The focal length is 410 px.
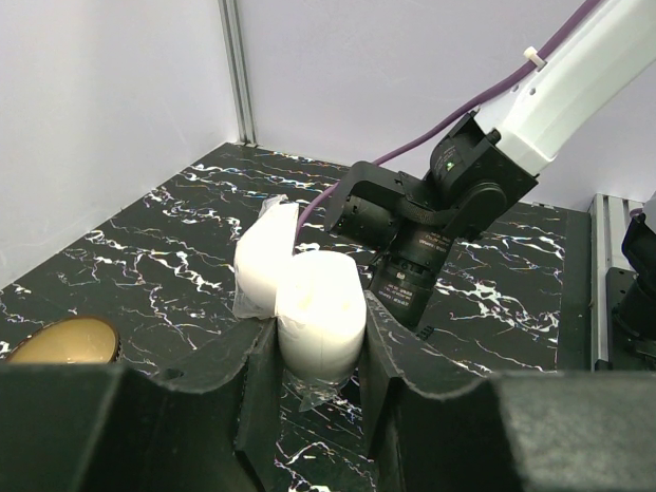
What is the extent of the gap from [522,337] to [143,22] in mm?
736

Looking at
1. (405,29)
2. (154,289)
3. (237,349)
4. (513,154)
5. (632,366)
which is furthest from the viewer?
(405,29)

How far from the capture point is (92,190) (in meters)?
0.67

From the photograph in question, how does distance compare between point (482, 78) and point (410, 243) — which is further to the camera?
point (482, 78)

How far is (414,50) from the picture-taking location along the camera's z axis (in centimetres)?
71.7

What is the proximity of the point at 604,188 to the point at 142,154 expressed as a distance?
822mm

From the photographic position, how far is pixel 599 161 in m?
0.69

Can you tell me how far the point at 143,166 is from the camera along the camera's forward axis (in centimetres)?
74.7

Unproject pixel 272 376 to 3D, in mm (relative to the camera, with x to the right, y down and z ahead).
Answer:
(-13, 29, 92)

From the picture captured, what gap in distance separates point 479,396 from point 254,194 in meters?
0.74

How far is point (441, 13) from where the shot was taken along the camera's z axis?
2.188 ft

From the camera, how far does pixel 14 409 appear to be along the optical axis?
1.26 inches

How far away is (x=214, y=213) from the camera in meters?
0.71

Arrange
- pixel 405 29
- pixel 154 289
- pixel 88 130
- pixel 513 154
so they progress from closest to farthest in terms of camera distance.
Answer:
pixel 513 154 → pixel 154 289 → pixel 88 130 → pixel 405 29

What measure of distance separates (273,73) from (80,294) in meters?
0.57

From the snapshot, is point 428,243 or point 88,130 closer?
point 428,243

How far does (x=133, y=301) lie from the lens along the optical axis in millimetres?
548

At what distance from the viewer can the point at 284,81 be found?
860mm

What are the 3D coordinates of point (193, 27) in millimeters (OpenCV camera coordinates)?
(-251, -408, 764)

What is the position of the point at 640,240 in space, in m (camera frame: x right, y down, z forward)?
(0.323, -0.006, 0.422)

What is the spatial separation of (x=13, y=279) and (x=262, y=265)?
649 millimetres

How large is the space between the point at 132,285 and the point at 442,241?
1.417ft

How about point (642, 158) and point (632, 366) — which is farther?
point (642, 158)
